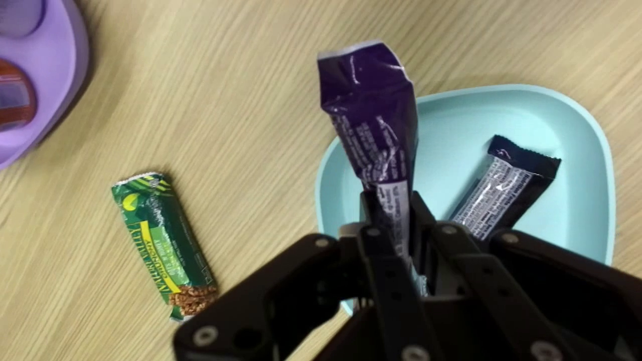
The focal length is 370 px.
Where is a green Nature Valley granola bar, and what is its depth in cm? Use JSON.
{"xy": [146, 198], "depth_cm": 28.3}
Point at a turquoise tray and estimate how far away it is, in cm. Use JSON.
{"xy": [527, 113], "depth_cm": 24.1}
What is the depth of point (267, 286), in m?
0.10
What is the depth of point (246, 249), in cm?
31.1
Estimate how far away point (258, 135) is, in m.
0.28
